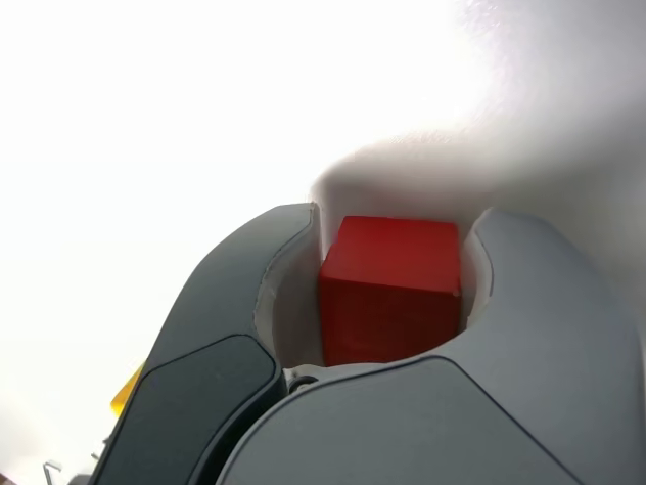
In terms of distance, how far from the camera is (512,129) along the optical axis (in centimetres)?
12.5

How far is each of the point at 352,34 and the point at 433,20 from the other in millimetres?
24

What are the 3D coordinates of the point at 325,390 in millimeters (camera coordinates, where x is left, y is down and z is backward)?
(0, 23, -61)

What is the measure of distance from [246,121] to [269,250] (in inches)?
2.80

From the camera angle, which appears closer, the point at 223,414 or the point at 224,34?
the point at 223,414

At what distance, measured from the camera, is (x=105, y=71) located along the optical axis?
0.15 metres

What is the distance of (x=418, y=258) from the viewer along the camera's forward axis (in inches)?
4.75

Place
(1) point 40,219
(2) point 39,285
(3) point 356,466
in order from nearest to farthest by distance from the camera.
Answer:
(3) point 356,466
(1) point 40,219
(2) point 39,285

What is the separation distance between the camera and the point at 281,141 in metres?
0.15

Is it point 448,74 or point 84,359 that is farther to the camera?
point 84,359

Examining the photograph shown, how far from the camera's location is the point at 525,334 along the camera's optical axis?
66mm

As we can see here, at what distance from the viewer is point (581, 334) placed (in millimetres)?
66

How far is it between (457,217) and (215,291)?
95 millimetres

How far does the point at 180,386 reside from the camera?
2.69 inches

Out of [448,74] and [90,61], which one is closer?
[448,74]

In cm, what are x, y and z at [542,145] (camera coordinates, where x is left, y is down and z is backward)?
(-6.9, -3.0, -12.5)

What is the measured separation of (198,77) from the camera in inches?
5.70

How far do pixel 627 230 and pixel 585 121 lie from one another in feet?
0.14

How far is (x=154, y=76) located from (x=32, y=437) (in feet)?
1.38

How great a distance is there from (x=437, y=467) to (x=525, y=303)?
0.118 ft

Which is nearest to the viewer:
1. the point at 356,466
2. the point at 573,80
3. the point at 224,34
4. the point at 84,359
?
the point at 356,466

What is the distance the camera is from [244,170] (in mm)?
161

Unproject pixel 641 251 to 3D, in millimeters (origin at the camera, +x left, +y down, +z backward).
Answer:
(-107, 3, -134)
